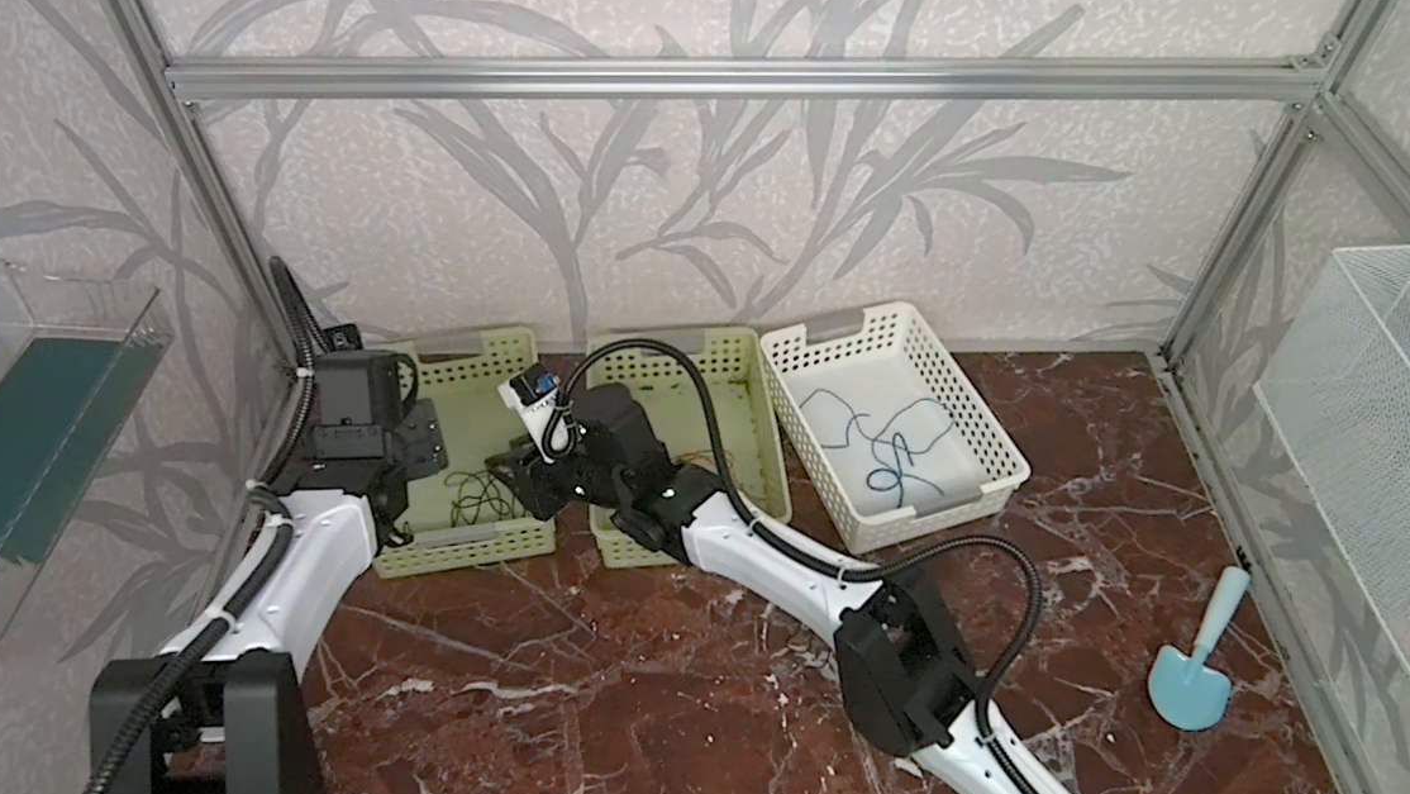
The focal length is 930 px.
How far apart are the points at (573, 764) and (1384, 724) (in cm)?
79.9
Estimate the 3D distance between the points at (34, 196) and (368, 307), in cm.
44.9
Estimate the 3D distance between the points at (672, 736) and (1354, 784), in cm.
67.3
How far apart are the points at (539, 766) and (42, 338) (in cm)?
58.9
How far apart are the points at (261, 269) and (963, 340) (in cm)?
91.2
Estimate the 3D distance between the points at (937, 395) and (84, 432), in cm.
88.5
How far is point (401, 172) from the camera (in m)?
1.076
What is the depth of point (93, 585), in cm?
88.9
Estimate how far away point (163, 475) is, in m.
1.007
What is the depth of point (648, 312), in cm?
123.7
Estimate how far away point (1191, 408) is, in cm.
123.9
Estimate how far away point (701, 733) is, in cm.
90.7
